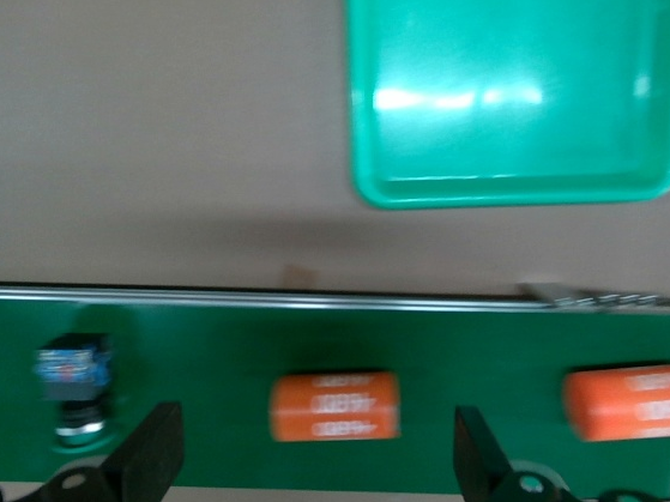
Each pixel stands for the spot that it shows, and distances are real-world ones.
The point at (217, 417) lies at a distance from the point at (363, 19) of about 32 centimeters.
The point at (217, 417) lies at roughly 35 centimeters from the camera.
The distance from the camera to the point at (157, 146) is 38 centimeters.
